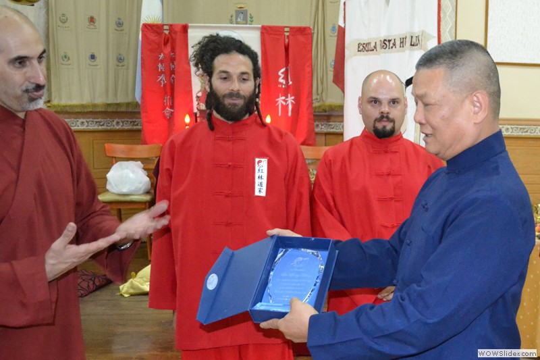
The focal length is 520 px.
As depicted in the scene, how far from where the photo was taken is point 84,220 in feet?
6.65

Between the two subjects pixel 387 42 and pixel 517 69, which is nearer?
pixel 387 42

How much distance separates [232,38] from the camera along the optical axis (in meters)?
2.52

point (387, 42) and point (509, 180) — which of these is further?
point (387, 42)

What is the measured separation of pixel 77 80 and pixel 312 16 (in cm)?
296

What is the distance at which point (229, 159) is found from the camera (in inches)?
93.7

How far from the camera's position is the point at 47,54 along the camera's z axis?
630 cm

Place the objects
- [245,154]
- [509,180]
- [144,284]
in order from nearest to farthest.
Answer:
1. [509,180]
2. [245,154]
3. [144,284]

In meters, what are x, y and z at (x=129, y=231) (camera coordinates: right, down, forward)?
(-0.48, 0.18, 1.80)

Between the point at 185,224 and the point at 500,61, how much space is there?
402 cm

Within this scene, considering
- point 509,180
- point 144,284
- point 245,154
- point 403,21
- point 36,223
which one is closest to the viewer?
point 509,180

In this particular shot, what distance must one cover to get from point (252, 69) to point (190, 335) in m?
1.24

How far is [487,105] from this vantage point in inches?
54.4

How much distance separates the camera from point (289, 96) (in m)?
6.01

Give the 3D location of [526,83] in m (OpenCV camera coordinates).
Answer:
(2.52, -0.95, 5.14)

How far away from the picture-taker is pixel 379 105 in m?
2.73

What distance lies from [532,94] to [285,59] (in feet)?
8.61

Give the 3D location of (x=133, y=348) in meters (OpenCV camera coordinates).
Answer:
(-0.93, 1.15, 3.58)

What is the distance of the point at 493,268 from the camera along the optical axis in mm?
1243

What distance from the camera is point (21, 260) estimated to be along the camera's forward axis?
5.07 ft

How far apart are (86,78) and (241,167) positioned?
4661 mm

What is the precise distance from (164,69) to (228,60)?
3768mm

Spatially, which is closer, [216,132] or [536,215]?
[216,132]
